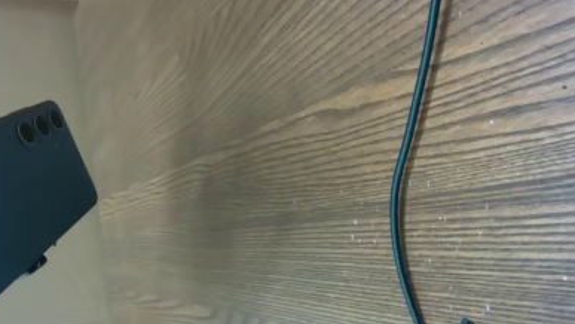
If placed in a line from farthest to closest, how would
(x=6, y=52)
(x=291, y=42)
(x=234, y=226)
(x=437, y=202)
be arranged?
(x=6, y=52) > (x=234, y=226) > (x=291, y=42) > (x=437, y=202)

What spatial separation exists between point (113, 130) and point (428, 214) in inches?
24.73

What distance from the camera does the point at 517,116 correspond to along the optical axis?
0.23 metres

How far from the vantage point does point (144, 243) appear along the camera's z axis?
27.32 inches

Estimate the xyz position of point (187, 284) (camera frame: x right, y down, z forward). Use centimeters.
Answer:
(-12.1, 14.9, 56.9)

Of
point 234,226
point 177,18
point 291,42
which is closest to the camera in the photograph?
point 291,42

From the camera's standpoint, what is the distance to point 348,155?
0.33 meters

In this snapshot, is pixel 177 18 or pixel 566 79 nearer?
pixel 566 79

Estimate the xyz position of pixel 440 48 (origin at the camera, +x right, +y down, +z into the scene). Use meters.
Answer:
(0.079, -0.059, 0.263)

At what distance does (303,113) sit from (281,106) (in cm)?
2.9

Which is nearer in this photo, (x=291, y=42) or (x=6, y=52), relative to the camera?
(x=291, y=42)

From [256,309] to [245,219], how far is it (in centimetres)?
8.5

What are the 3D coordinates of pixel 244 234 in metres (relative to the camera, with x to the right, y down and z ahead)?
(-0.041, 0.067, 0.445)

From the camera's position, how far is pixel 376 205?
30.8 centimetres

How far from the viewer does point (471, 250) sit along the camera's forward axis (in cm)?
25.6

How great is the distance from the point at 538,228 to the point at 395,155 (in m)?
0.09

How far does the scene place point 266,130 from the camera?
404 millimetres

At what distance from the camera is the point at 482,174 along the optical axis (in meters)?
0.25

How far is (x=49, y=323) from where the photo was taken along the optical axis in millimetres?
831

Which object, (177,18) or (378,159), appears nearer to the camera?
(378,159)

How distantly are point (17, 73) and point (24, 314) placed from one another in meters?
0.45

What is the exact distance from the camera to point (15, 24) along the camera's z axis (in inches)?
34.65

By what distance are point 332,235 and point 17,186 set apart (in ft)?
0.68
